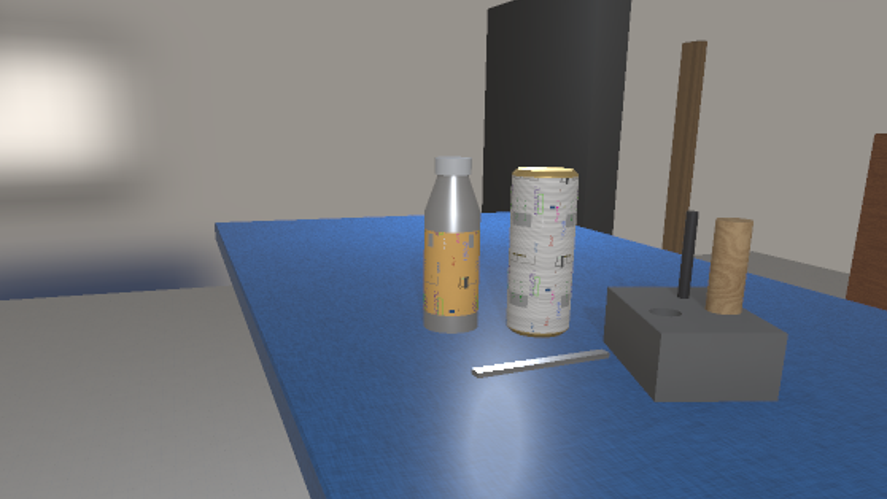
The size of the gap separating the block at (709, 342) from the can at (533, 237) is 1.2 inches.
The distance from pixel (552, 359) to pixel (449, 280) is 4.5 inches.
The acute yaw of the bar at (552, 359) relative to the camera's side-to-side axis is 25 deg.
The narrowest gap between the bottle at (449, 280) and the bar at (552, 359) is 3.6 inches.
